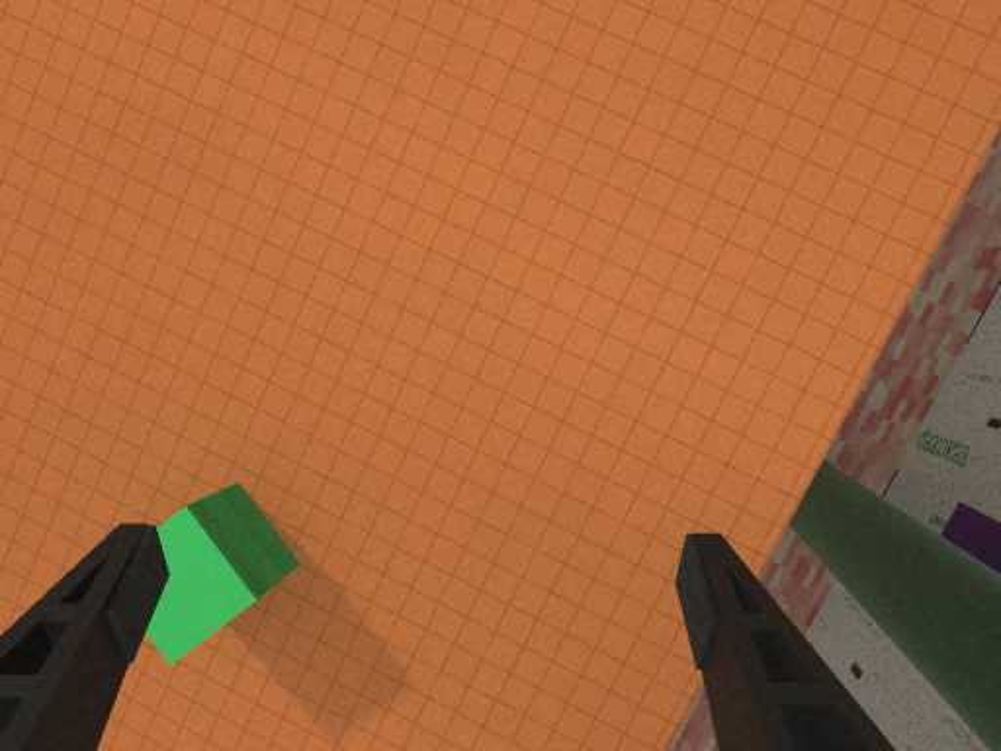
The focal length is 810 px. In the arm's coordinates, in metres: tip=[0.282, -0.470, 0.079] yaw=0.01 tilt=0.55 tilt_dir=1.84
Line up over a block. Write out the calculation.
Block: pixel (214, 568)
Going straight down, the gripper lands at: (521, 425)
Error right in the picture ≈ -0.096 m
Error up in the picture ≈ -0.046 m
Picture right, in the arm's axes = (cos(yaw), sin(yaw)) = (cos(0.01), sin(0.01)) = (1.000, 0.010)
Picture up, in the arm's axes = (-sin(yaw), cos(yaw)) = (-0.010, 1.000)
Move = error right × picture right + error up × picture up = -0.096 × (1.000, 0.010) + (-0.046) × (-0.010, 1.000) = (-0.096, -0.047) m
New position = tip + move = (0.282, -0.470) + (-0.096, -0.047) = (0.186, -0.517) m
Distance to move = √((-0.096)² + (-0.047)²) = 0.107 m
Lined up already (within 0.02 m)? 0.107 ≥ 0.02, so no
